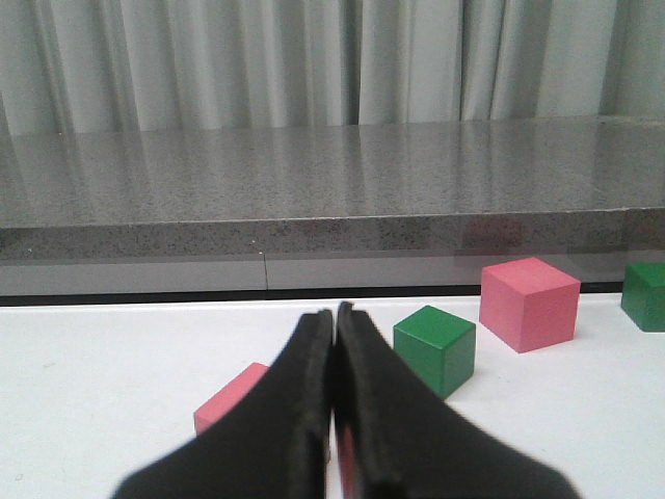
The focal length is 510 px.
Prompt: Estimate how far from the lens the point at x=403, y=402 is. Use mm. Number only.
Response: 74

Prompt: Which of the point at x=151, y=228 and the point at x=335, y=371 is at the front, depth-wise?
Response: point at x=335, y=371

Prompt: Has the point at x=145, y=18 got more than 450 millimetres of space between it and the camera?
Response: yes

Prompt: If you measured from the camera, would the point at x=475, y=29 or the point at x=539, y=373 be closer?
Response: point at x=539, y=373

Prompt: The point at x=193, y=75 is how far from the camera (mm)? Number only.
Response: 1068

